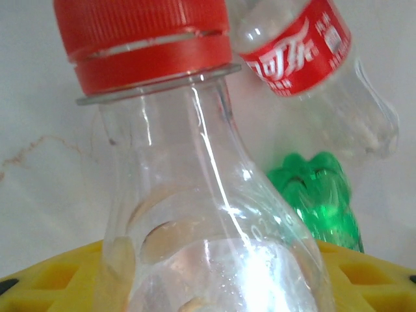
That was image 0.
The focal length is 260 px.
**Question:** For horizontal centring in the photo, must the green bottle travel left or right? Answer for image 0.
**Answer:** Left

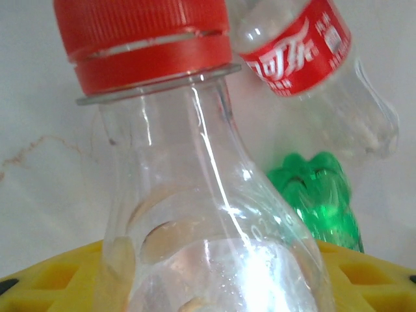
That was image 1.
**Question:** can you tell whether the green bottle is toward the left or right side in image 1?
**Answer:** Right

